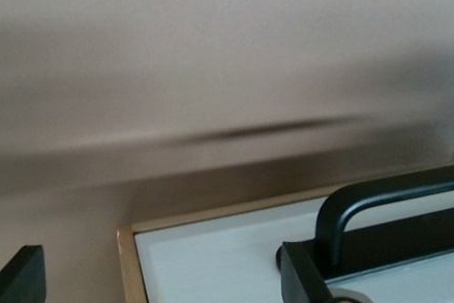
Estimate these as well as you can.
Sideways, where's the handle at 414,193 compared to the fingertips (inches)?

Right 4.5 inches

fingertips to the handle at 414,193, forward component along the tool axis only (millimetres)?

21 millimetres

